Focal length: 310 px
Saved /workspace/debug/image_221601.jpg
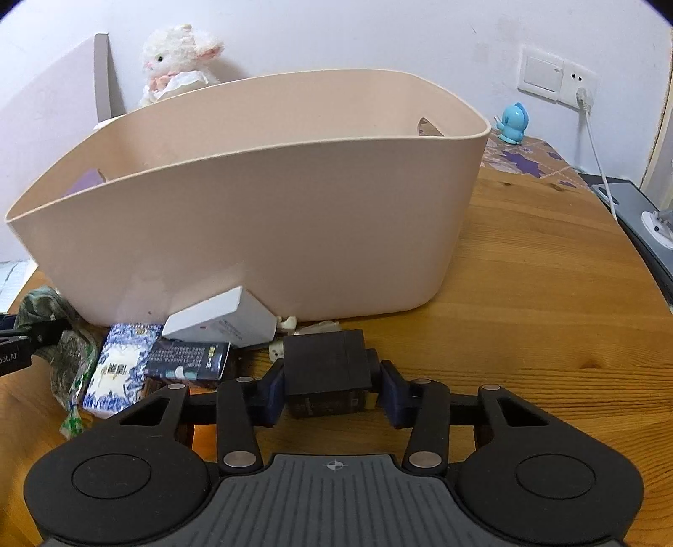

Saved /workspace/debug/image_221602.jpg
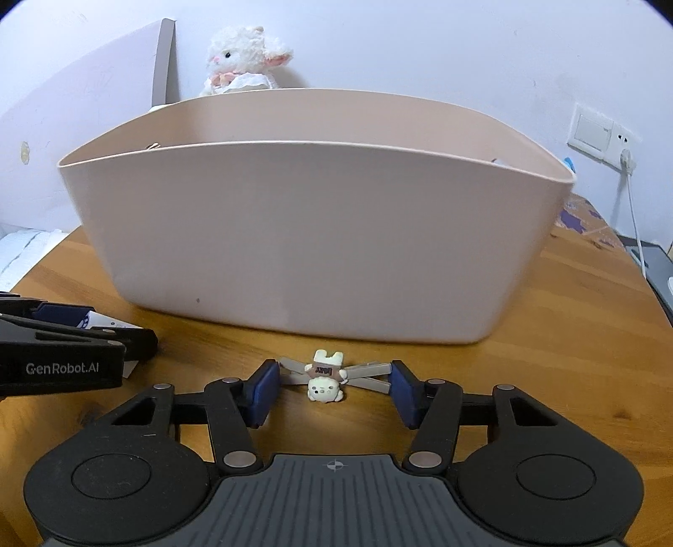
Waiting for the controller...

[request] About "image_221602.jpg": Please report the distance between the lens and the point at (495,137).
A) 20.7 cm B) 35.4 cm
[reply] A
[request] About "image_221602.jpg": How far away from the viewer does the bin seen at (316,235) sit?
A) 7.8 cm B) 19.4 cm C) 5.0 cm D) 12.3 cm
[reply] D
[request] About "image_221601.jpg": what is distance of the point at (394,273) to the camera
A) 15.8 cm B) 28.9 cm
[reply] A
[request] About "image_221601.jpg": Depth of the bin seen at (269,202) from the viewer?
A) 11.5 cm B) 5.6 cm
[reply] A
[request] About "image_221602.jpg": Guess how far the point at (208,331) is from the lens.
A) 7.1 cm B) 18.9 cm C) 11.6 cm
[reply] B
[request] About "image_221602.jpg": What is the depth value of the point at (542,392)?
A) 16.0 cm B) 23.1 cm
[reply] A
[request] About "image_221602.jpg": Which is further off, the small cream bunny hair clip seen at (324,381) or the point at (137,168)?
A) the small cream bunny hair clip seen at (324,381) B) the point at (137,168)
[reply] A
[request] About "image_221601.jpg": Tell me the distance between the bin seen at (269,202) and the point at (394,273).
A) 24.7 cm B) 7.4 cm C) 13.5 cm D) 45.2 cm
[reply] B
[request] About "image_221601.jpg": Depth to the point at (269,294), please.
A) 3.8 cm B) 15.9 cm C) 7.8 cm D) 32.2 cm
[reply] B
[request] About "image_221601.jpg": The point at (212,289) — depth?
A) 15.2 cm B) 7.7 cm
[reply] A
